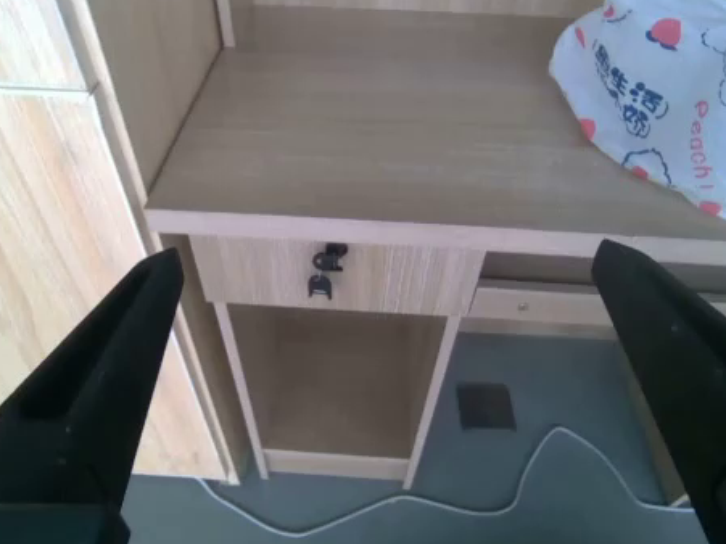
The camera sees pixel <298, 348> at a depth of 105.9 cm.
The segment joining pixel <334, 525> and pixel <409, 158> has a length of 71.7 cm.
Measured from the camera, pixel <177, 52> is 51.8 cm away.
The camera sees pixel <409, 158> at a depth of 52.6 cm.
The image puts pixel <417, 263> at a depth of 51.2 cm.
